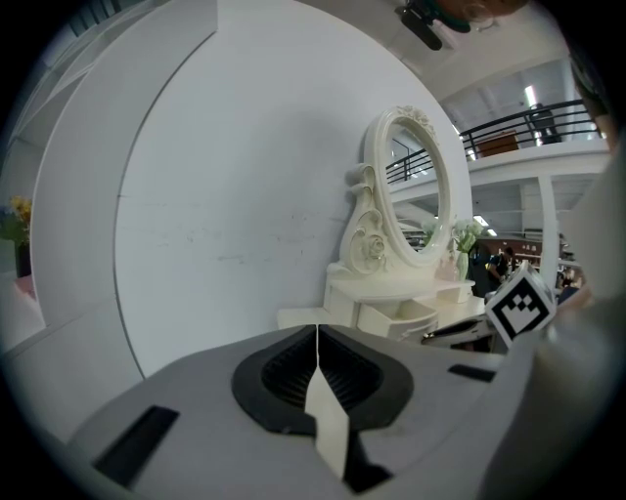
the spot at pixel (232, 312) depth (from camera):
334 millimetres
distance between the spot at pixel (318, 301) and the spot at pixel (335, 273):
105 millimetres
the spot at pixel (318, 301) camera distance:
413 millimetres
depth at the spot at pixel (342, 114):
399 millimetres
